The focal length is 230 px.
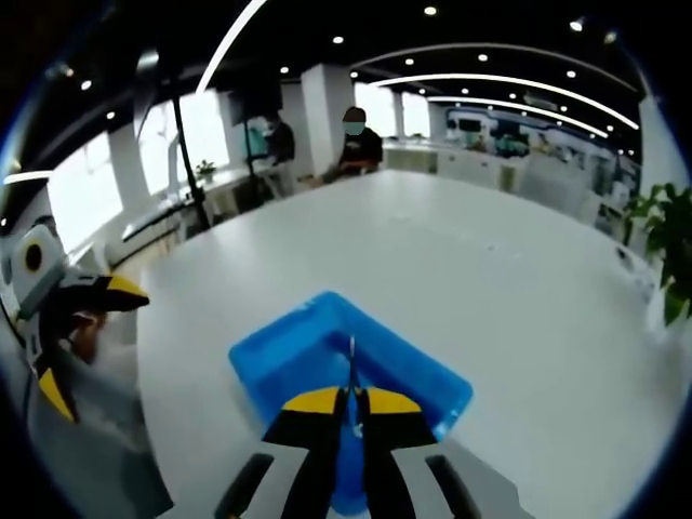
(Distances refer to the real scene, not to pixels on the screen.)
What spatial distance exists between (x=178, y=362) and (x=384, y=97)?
5583 mm

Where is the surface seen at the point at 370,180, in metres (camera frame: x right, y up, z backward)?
(0.091, 0.408, -0.912)

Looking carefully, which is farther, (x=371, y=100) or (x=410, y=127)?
(x=410, y=127)

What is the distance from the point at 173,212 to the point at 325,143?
3357 mm

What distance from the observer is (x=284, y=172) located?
1.970 metres

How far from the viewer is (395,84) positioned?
3.854 metres

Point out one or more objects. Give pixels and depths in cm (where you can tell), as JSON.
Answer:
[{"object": "tweezers", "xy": [350, 374]}, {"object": "container", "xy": [292, 345], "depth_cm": 22.1}]

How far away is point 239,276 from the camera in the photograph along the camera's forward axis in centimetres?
37.6

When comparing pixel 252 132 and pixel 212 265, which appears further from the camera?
pixel 252 132

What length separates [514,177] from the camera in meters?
2.149

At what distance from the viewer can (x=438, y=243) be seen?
0.407 metres

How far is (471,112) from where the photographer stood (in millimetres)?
3864

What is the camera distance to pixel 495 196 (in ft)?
2.250

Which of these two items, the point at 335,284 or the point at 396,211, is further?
the point at 396,211

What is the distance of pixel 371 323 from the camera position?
0.645ft

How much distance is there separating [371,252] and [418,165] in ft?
9.762

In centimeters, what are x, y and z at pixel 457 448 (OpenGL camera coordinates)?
(9.0, -14.3, -13.4)

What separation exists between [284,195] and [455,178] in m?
1.809
